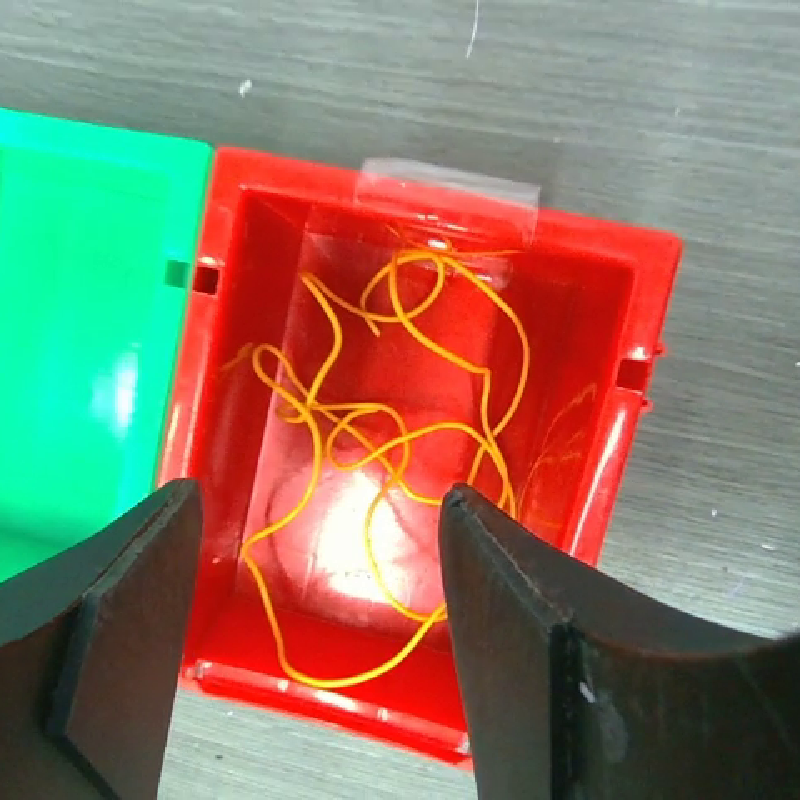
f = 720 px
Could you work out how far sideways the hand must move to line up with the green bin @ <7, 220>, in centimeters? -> left: 12.2 centimeters
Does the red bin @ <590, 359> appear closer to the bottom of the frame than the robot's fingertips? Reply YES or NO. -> NO
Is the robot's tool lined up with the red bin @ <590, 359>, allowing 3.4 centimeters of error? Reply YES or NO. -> NO
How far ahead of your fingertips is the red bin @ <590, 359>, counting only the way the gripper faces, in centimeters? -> roughly 5.6 centimeters
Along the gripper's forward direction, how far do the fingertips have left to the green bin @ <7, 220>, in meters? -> roughly 0.154 meters
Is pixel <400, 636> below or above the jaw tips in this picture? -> below
